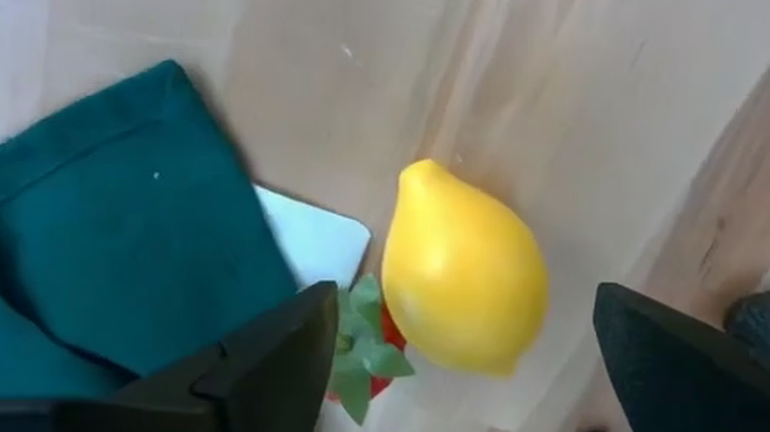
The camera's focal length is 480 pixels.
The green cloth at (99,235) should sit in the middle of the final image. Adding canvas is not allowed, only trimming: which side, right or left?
right
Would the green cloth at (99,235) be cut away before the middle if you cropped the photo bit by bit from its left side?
yes
